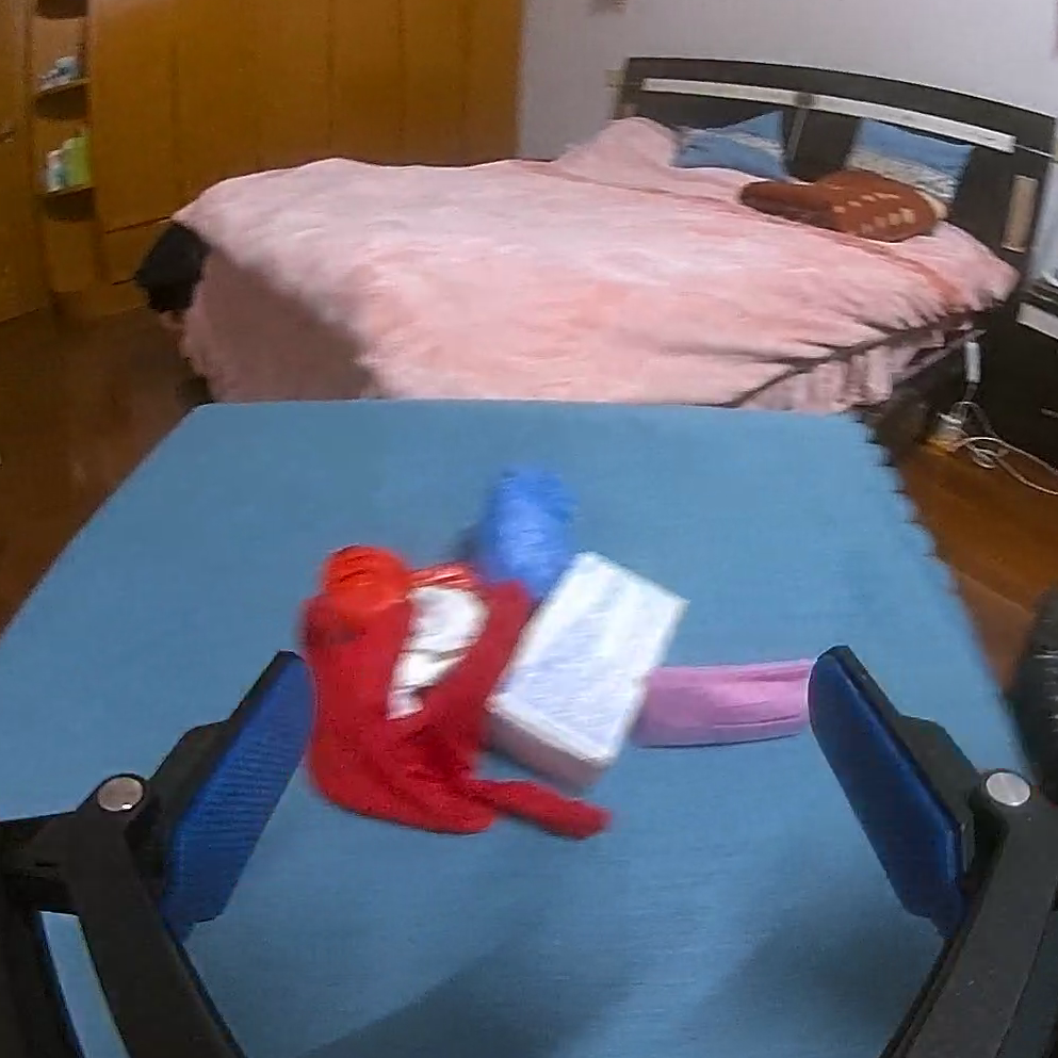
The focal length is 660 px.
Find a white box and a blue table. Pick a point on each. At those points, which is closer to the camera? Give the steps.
White box: pixel (589, 668), depth ~ 26.1 cm
Blue table: pixel (669, 492), depth ~ 44.0 cm
Depths: 26.1 < 44.0
Closer to the camera: white box
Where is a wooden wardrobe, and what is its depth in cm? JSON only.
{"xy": [222, 45], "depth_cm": 211.9}
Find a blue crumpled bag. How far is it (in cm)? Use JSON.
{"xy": [525, 530], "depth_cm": 31.9}
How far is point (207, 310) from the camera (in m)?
1.36
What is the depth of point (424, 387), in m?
0.60
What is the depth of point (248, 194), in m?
1.32
